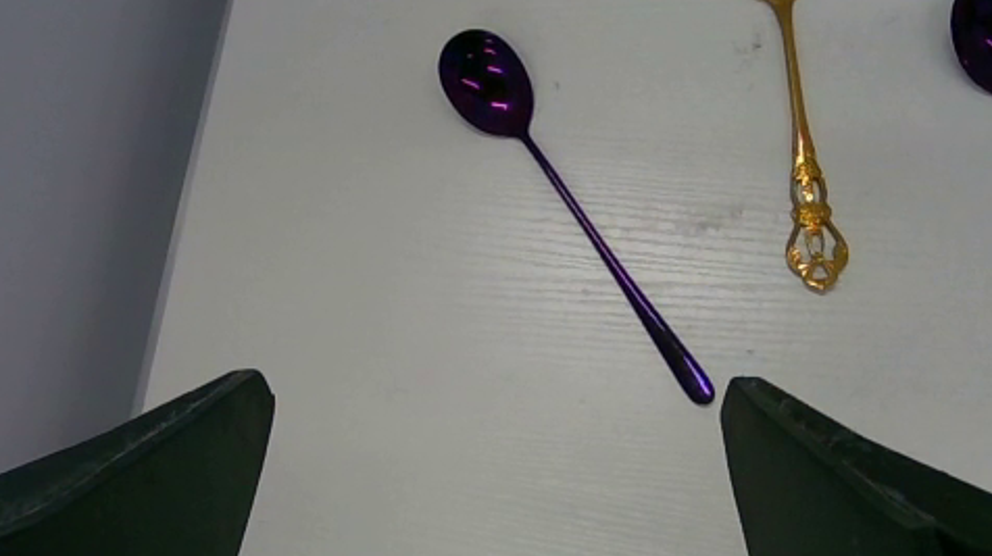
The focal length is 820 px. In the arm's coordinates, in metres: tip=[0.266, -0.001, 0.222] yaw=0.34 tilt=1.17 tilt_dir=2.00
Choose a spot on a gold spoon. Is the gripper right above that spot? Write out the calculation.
Gold spoon: at (786, 15)
Where the gripper would land: (618, 471)
Gap right in the picture ≈ 0.084 m
Gap up in the picture ≈ 0.205 m
Picture right, in the arm's axes = (cos(yaw), sin(yaw)) = (cos(0.34), sin(0.34)) = (0.943, 0.333)
Picture up, in the arm's axes = (-sin(yaw), cos(yaw)) = (-0.333, 0.943)
Move = gap right × picture right + gap up × picture up = 0.084 × (0.943, 0.333) + 0.205 × (-0.333, 0.943) = (0.011, 0.221) m
Target = tip + move = (0.266, -0.001) + (0.011, 0.221) = (0.277, 0.220) m
Length of the move = √(0.011² + 0.221²) = 0.221 m
Lined up (within 0.02 m)? 0.221 ≥ 0.02, so no
